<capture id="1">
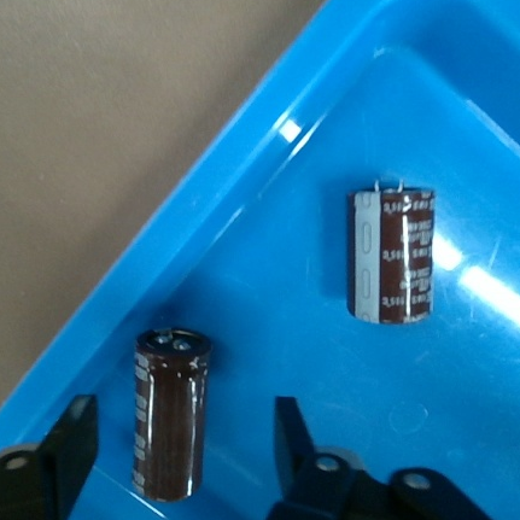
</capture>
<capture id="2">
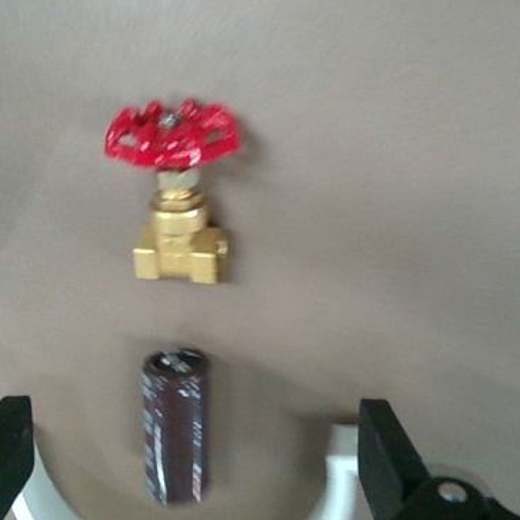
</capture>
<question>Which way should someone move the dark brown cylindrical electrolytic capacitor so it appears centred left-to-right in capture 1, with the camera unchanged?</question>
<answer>right</answer>
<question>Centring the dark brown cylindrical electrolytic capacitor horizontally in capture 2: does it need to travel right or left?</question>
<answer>right</answer>
